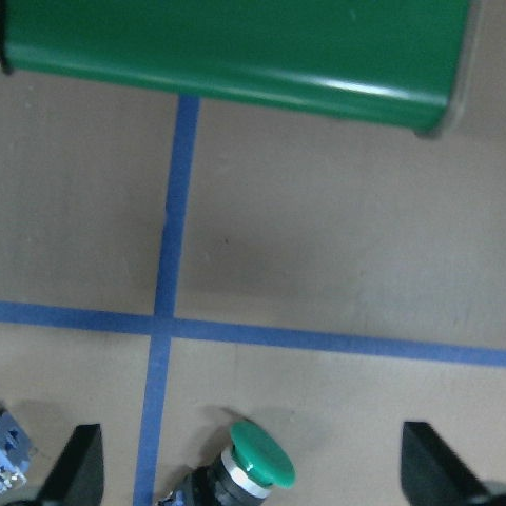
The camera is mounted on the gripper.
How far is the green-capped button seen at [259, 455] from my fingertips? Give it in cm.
around 7.1 centimetres
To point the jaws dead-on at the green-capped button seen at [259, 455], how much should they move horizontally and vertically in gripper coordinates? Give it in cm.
right by 0.7 centimetres / down by 4.0 centimetres
